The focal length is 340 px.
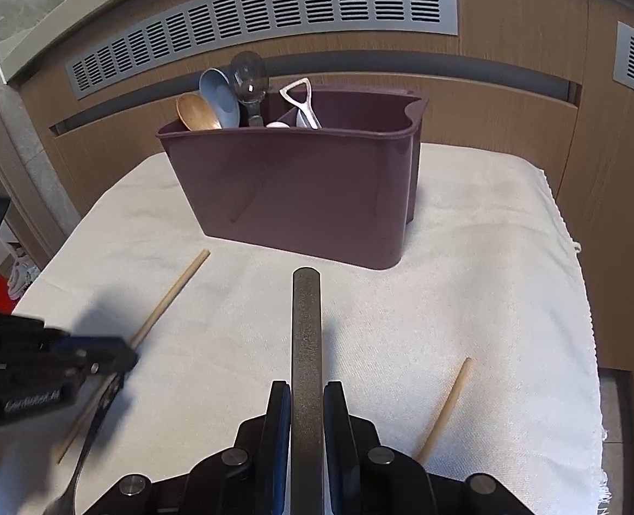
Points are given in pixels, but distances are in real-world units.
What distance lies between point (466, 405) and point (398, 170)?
13.0cm

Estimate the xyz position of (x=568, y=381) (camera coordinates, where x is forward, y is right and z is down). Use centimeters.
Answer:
(14.3, 14.7, 6.5)

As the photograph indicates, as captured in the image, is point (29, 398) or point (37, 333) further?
point (37, 333)

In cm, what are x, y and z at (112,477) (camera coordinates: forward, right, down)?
(13.8, -12.2, 12.5)

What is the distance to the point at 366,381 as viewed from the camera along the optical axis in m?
0.171

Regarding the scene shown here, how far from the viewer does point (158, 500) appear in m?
0.056

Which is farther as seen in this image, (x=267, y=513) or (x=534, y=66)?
(x=534, y=66)

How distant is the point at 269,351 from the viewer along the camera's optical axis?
19.3cm

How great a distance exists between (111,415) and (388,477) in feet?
0.625

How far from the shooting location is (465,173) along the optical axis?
0.308 metres

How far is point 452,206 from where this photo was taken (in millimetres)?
270

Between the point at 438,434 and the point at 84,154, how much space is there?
0.712 metres

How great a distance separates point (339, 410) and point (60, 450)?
20.6cm

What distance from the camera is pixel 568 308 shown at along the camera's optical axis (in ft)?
0.587

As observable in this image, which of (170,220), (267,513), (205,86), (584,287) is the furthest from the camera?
(170,220)

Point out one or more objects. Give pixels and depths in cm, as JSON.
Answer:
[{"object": "stick", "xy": [172, 294], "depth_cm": 24.0}, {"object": "metal spoon", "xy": [306, 343], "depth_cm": 12.7}, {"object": "maroon utensil caddy", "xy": [308, 191], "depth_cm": 20.6}, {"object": "cloth", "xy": [471, 289], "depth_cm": 20.3}, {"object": "dark spoon", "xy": [74, 474], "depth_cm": 13.7}]

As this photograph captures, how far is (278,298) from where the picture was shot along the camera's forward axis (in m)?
0.223

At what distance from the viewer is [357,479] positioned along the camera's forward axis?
0.065 meters
